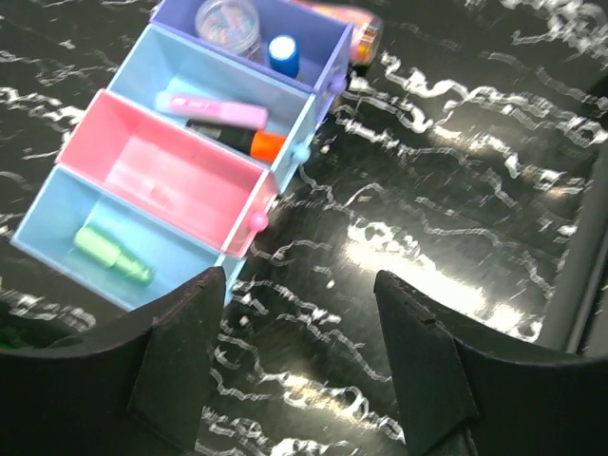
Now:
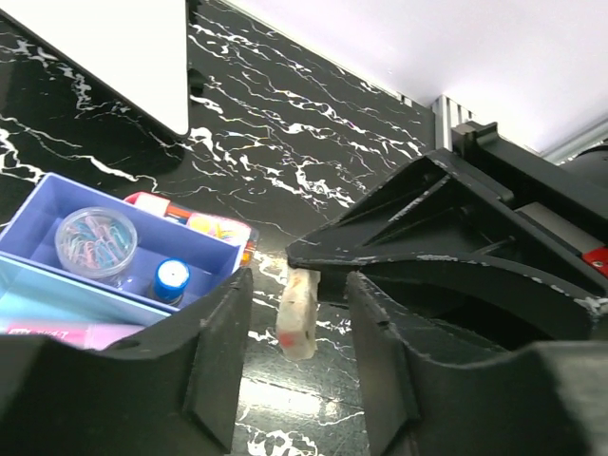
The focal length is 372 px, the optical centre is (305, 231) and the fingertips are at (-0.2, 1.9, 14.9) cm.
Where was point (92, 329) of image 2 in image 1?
[226, 104]
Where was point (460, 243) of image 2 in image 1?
out of view
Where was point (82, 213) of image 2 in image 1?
[216, 2]
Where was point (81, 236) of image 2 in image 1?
[219, 24]
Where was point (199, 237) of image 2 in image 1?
[314, 18]
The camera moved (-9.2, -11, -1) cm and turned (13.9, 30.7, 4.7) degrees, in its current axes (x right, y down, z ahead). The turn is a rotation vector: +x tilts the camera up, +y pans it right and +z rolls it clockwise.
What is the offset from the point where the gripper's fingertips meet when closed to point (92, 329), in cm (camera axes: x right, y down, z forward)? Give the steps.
Same point in image 1: (226, 104)
Lens distortion: small
Corrected for the turn = (226, 104) rotated by (-13.9, -30.7, -4.7) degrees = (-35, 195)
Disparity in y = 195 - 329 = -134 px
Pixels from centre = 195 - 231 = -36 px
Depth = (focal length × move down - pixels from centre × move ahead) / disparity = (372 × (-11) - (-36) × (-1)) / (-134) = (-4092 - 36) / (-134) = -4128 / (-134) = 30.8 cm
Right of the camera ≈ -17.8 cm
Down from the camera ≈ 8.2 cm
From the fingertips = (right, down, depth) - fingertips = (-17.8, 8.2, 30.8) - (-0.2, 1.9, 14.9) = (-17.6, 6.3, 15.9) cm
Between the fingers? no
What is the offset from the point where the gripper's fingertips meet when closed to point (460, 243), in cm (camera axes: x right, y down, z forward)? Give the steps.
Same point in image 1: out of view, so can't triangulate
Depth by eye ≈ 14.3 cm
Right of the camera = (x - centre x) × depth / focal length = (460 - 305) × 14.3 / 372 = 6.0 cm
Down from the camera = (y - centre y) × depth / focal length = (243 - 231) × 14.3 / 372 = 0.5 cm
From the fingertips = (right, down, depth) - fingertips = (6.0, 0.5, 14.3) - (-0.2, 1.9, 14.9) = (6.2, -1.4, -0.6) cm
Between the fingers? no
